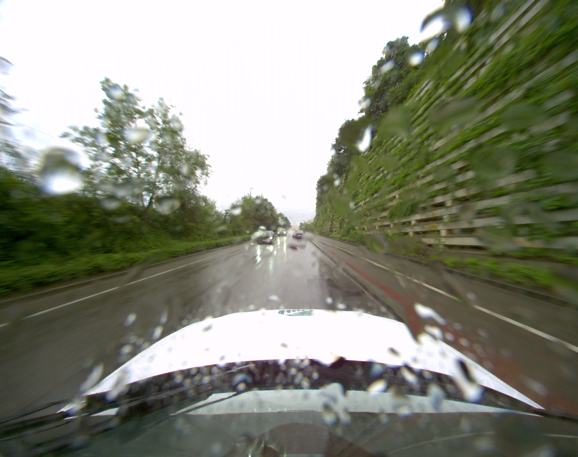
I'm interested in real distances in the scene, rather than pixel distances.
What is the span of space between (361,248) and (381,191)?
5.04 m

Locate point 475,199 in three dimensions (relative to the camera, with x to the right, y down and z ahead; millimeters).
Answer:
(6070, -919, 7188)

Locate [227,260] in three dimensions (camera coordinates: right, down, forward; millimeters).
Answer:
(-3206, 1594, 10511)

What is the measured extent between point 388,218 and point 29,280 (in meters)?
15.0

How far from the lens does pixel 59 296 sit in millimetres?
5223

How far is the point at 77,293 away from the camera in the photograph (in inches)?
210

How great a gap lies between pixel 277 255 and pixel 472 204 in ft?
29.0

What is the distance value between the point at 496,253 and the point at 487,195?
1.86m

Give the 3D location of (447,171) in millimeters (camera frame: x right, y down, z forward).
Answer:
(6027, -2124, 8433)

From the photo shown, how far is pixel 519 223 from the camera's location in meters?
5.66

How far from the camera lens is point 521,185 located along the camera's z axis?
589 centimetres

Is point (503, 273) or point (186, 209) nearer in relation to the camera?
point (503, 273)

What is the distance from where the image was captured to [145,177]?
12059 millimetres

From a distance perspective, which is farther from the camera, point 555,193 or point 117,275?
point 117,275

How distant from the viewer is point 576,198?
4.49 m

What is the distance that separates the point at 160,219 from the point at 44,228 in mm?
7981

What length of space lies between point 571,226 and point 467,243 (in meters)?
2.86

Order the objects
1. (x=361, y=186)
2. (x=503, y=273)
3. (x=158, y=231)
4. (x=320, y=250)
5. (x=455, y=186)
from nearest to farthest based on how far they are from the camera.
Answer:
1. (x=503, y=273)
2. (x=455, y=186)
3. (x=158, y=231)
4. (x=320, y=250)
5. (x=361, y=186)

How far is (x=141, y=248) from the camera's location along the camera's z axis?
31.7ft

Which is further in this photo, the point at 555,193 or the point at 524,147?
the point at 524,147

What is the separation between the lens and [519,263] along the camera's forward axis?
5.30 meters

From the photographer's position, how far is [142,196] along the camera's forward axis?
12.3 m

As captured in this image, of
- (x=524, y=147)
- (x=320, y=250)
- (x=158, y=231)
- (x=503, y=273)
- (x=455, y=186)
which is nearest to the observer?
(x=503, y=273)
